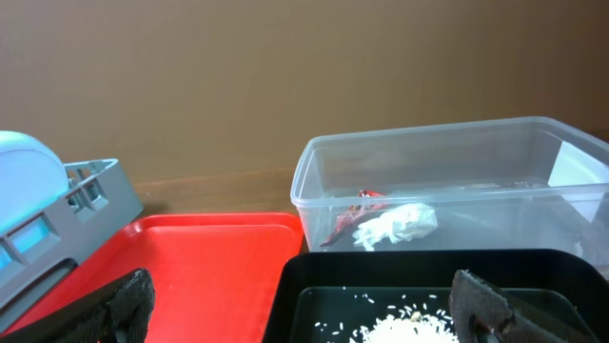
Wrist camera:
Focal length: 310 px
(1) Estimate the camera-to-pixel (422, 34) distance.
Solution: 510 mm.
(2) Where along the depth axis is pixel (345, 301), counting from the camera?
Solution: 312 mm.
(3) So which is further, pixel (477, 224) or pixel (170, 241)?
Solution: Pixel (170, 241).
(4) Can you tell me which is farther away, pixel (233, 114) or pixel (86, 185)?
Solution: Pixel (233, 114).
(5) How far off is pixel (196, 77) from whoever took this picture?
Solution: 576 mm.
